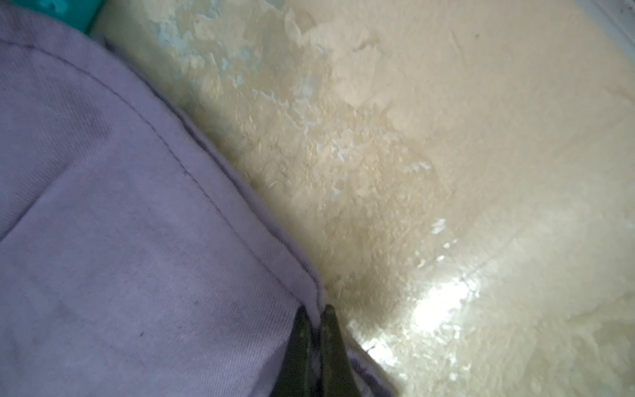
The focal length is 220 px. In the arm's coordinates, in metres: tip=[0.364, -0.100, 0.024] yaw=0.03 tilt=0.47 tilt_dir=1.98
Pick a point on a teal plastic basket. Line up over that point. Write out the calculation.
Teal plastic basket: pixel (73, 17)
Where the gripper would land: (318, 312)
Offset right in the picture ≈ -0.112 m
Offset up in the picture ≈ 0.125 m
Picture right, in the arm's axes = (cos(yaw), sin(yaw)) = (cos(0.03), sin(0.03)) = (1.000, 0.030)
Picture up, in the arm's axes = (-sin(yaw), cos(yaw)) = (-0.030, 1.000)
Move = offset right * picture right + offset up * picture up = -0.112 * (1.000, 0.030) + 0.125 * (-0.030, 1.000) = (-0.116, 0.122) m
New position = tip + move = (0.364, -0.100) + (-0.116, 0.122) = (0.248, 0.022) m
Distance to move = sqrt((-0.116)^2 + 0.122^2) = 0.168 m
Lined up already (within 0.02 m)? 0.168 >= 0.02, so no
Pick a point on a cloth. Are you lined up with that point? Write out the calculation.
Cloth: pixel (157, 280)
Where the gripper would land: (318, 312)
Offset right in the picture ≈ -0.074 m
Offset up in the picture ≈ 0.013 m
Picture right, in the arm's axes = (cos(yaw), sin(yaw)) = (cos(0.03), sin(0.03)) = (1.000, 0.030)
Picture up, in the arm's axes = (-sin(yaw), cos(yaw)) = (-0.030, 1.000)
Move = offset right * picture right + offset up * picture up = -0.074 * (1.000, 0.030) + 0.013 * (-0.030, 1.000) = (-0.074, 0.011) m
New position = tip + move = (0.364, -0.100) + (-0.074, 0.011) = (0.290, -0.089) m
Distance to move = sqrt((-0.074)^2 + 0.011^2) = 0.075 m
Lined up (within 0.02 m)? 0.075 >= 0.02, so no
